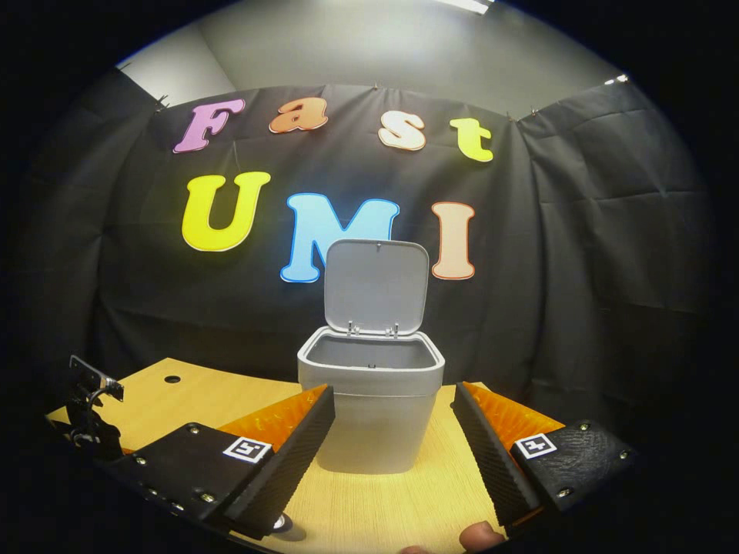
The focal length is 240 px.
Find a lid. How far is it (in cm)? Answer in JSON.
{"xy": [375, 289], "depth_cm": 46.4}
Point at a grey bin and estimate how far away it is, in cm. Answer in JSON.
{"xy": [368, 355], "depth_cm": 47.3}
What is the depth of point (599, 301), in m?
0.633
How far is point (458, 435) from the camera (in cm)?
49.6
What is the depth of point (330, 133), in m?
0.699
